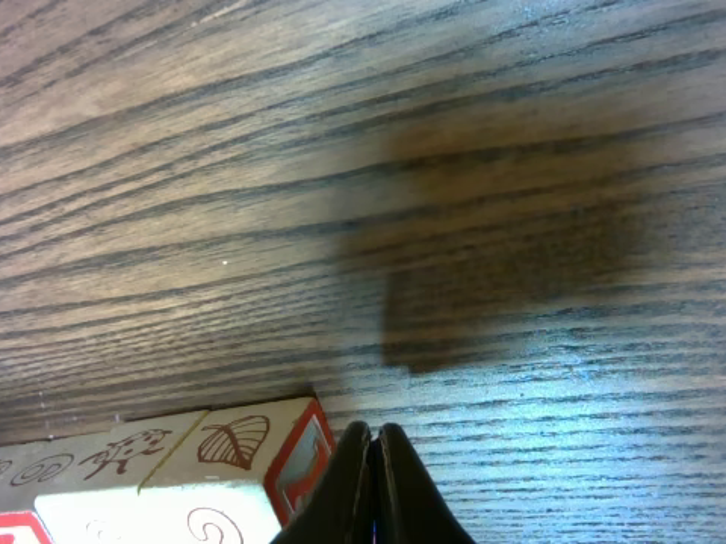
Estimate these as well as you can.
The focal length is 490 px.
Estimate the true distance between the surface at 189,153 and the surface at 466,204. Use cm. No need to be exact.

about 6 centimetres

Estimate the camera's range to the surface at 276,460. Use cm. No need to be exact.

about 10 centimetres

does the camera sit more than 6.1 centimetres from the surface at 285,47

yes

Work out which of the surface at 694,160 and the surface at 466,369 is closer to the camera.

the surface at 694,160

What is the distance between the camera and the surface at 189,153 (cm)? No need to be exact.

about 11 centimetres

